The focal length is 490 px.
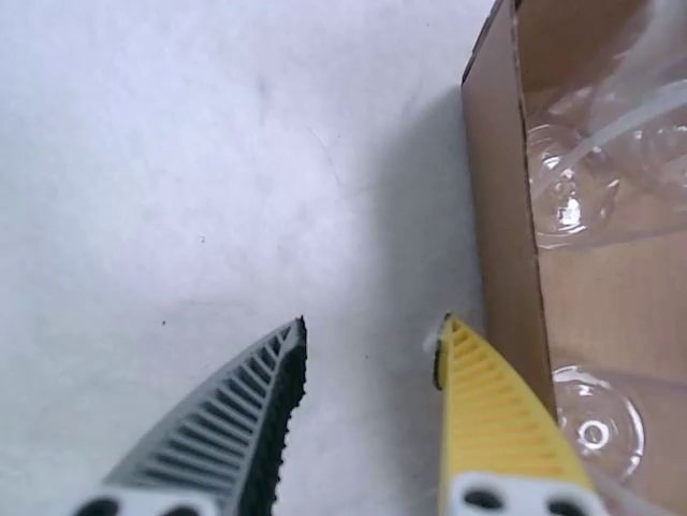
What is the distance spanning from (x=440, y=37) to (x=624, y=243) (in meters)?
0.09

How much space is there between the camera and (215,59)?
0.16 metres

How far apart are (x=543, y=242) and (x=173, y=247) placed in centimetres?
11.9

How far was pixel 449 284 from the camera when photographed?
0.524 feet

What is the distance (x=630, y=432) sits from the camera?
0.15 metres

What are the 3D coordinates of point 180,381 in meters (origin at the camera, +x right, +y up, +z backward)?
(-0.049, -0.041, -0.158)

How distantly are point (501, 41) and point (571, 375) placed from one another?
3.96 inches

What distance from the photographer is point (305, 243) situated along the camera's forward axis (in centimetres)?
16.0

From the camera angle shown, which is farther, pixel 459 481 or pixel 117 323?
pixel 117 323

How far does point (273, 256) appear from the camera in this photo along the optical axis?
0.523 feet

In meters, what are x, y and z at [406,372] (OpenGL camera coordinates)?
(0.024, -0.039, -0.158)

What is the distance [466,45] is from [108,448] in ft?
0.57

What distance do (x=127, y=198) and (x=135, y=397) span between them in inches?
2.52

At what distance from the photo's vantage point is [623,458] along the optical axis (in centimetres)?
15.0

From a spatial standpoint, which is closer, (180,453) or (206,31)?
(180,453)

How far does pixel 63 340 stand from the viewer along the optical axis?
0.517 ft

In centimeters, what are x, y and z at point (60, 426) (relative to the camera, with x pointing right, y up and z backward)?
(-8.7, -5.5, -15.7)

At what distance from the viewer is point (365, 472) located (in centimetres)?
15.7

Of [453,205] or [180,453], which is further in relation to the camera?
[453,205]

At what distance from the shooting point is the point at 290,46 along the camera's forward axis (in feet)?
0.53

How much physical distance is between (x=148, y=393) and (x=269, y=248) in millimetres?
60
